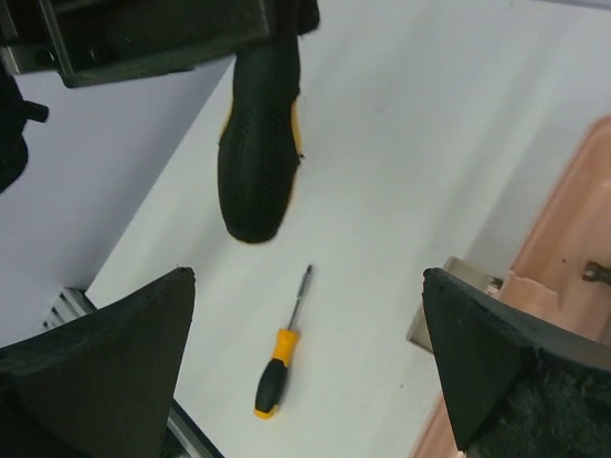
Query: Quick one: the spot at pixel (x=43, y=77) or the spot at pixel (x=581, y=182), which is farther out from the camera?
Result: The spot at pixel (x=43, y=77).
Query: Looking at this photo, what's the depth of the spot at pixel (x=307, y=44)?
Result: ~69.7 cm.
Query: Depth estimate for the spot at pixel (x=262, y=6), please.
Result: ~11.7 cm.
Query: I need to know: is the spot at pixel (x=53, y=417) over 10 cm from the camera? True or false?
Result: False.
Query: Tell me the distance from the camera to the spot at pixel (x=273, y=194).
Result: ~14.3 cm.
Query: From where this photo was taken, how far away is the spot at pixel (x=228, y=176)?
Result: ~14.2 cm.
